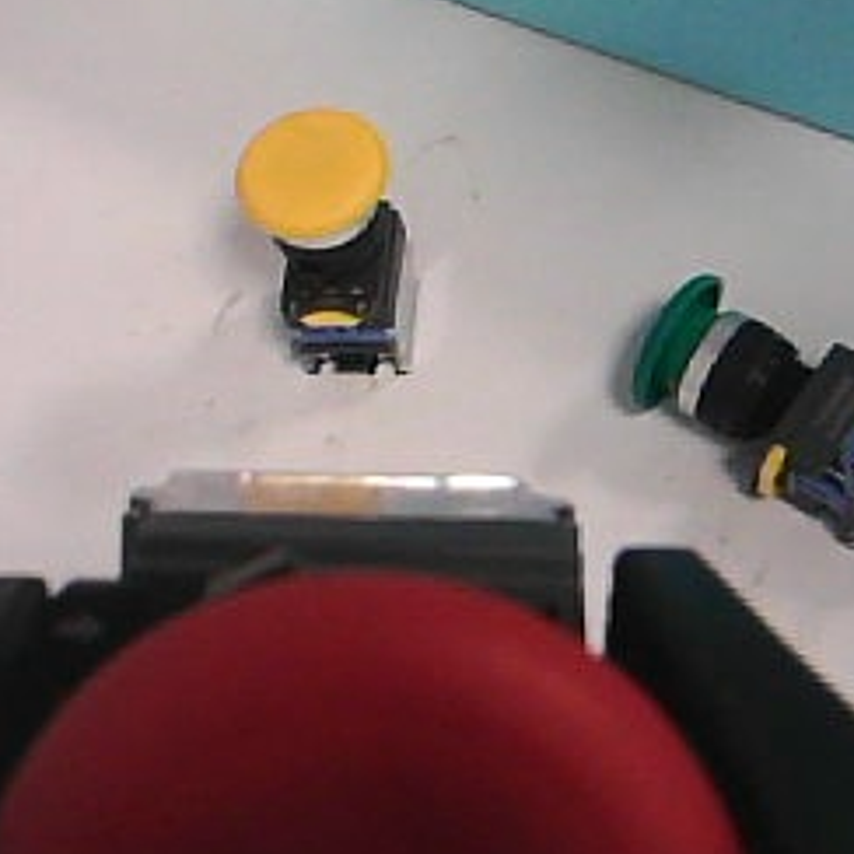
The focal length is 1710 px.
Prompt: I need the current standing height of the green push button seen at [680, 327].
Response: 36 mm.

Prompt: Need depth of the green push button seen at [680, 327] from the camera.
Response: 414 mm.

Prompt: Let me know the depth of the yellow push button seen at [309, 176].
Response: 408 mm.

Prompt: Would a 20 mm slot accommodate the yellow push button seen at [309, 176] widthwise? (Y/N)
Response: N.

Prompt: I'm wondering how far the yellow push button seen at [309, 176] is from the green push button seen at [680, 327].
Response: 97 mm.

